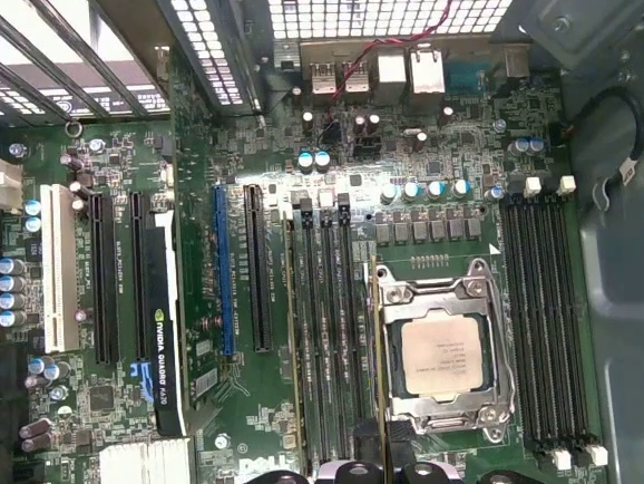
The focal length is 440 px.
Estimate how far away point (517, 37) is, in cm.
22.8
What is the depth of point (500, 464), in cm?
24.5
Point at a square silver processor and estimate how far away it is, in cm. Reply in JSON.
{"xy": [437, 311], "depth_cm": 24.3}
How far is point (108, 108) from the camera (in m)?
0.231
